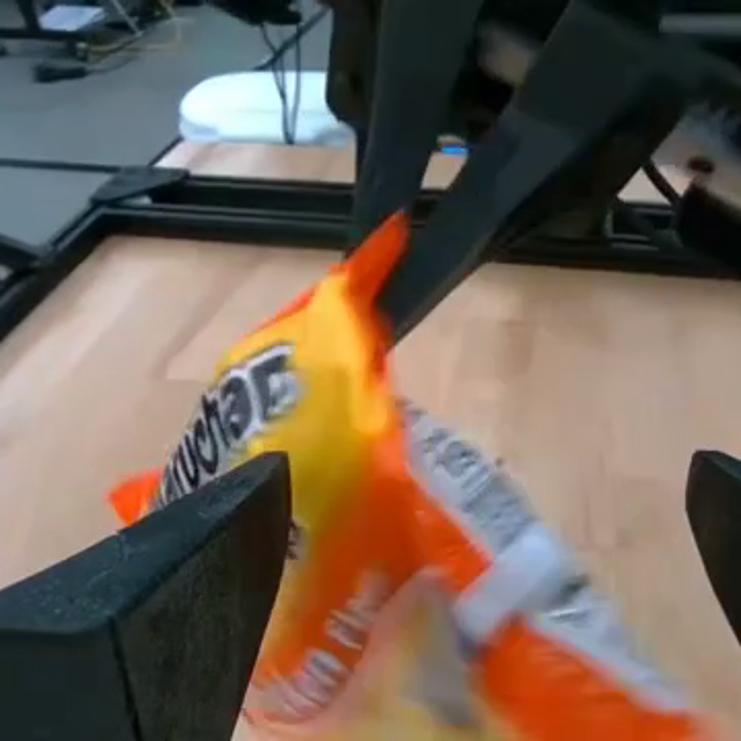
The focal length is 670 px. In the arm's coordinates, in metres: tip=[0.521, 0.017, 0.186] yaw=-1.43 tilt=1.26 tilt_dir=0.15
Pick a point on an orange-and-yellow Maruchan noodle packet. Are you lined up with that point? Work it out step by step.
Orange-and-yellow Maruchan noodle packet: pixel (449, 637)
Going straight down, the gripper lands at: (494, 519)
Gap right in the picture ≈ -0.008 m
Gap up in the picture ≈ -0.016 m
Picture right, in the arm's axes = (cos(yaw), sin(yaw)) = (cos(-1.43), sin(-1.43)) = (0.140, -0.990)
Picture up, in the arm's axes = (-sin(yaw), cos(yaw)) = (0.990, 0.140)
Move = gap right * picture right + gap up * picture up = -0.008 * (0.140, -0.990) + (-0.016) * (0.990, 0.140) = (-0.017, 0.006) m
Goal = tip + move = (0.521, 0.017) + (-0.017, 0.006) = (0.504, 0.023) m
Distance to move = sqrt((-0.017)^2 + 0.006^2) = 0.018 m
Lined up (within 0.02 m)? 0.018 < 0.02, so yes
